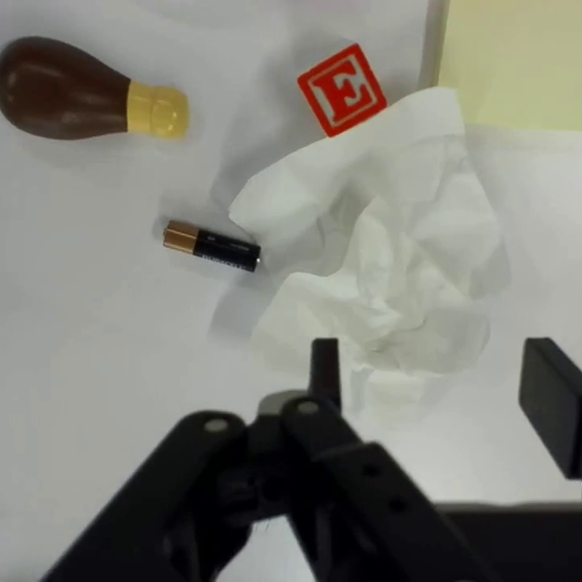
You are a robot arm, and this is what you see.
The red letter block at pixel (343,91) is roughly 1.2 inches across.
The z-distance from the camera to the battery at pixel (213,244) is 11.5 inches.
